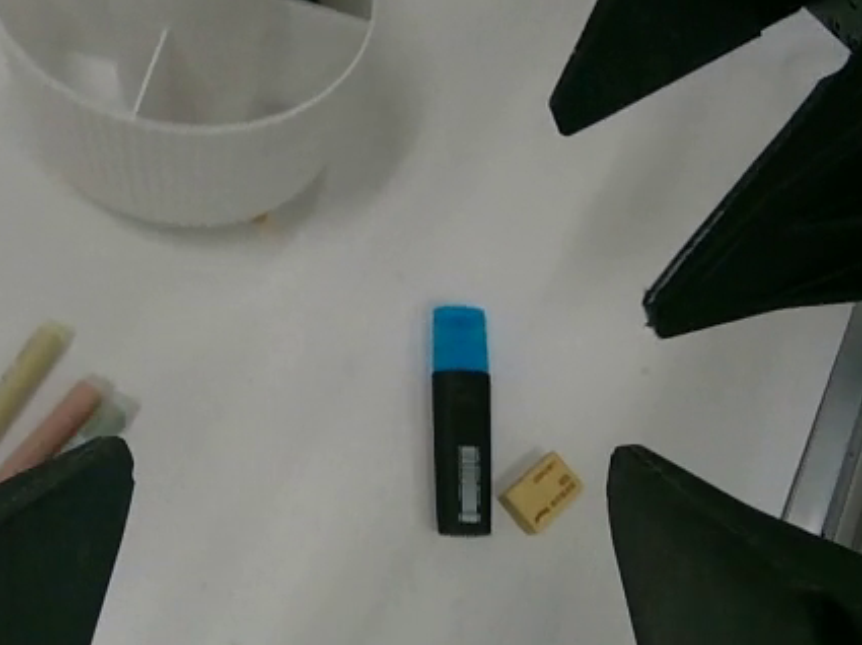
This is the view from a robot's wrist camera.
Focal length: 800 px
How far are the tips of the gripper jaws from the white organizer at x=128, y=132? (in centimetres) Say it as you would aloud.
Nineteen centimetres
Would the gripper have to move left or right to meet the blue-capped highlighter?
Right
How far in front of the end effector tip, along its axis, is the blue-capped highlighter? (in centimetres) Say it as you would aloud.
Fourteen centimetres
